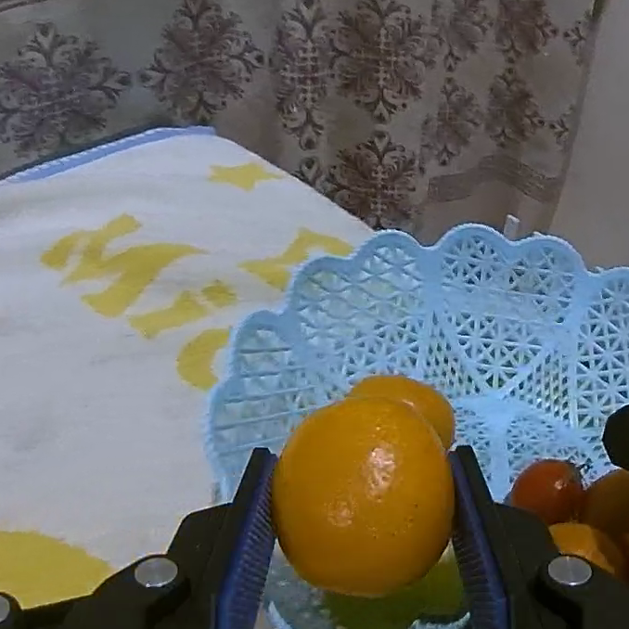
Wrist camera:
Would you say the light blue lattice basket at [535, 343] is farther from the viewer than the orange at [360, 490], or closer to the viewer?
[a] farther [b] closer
[a] farther

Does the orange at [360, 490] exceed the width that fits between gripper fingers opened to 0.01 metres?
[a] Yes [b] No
[a] Yes

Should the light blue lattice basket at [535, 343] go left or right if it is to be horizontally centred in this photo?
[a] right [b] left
[b] left

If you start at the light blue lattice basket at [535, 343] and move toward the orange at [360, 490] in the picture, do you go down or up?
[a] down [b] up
[a] down

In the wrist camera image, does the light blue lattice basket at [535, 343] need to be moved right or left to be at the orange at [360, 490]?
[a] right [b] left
[b] left

